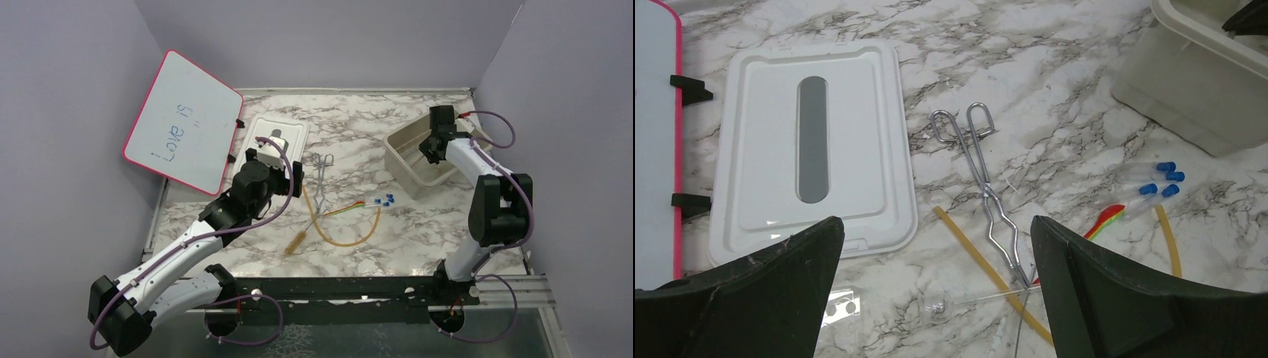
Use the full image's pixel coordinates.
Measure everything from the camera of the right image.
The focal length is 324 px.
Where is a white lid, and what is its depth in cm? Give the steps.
Location: (814, 150)
Opposite edges: (719, 156), (909, 145)
Span in pixels = √((909 - 719)² + (156 - 145)²) = 190 px
Real span ≈ 21.1 cm
Distance = focal length · real span / span in pixels = 324 · 21.1 / 190 = 36.0 cm
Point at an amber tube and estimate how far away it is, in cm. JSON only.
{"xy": [983, 262], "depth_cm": 34.5}
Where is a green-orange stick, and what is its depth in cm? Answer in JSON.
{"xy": [1106, 219], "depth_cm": 36.8}
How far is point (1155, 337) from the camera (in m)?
0.063
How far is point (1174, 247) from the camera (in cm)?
36.5
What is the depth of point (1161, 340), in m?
0.062
